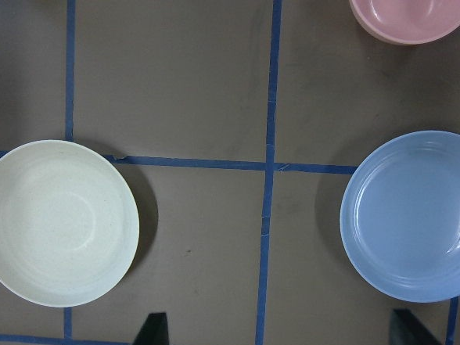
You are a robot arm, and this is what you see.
### Distance from the jaw tips to the white plate at pixel (x=64, y=223) along the approach axis?
[A] 16.2 inches
[B] 11.4 inches
[B]

### how far till the fingertips are even with the blue plate at pixel (x=420, y=215)
[A] 11.0 inches
[B] 18.8 inches
[A]

### Q: lateral offset of the blue plate at pixel (x=420, y=215) from the end effector's fingertips.
[A] left: 7.6 inches
[B] right: 7.6 inches
[B]

### Operator question: is the white plate at pixel (x=64, y=223) on the right of the gripper?
[A] No
[B] Yes
[A]

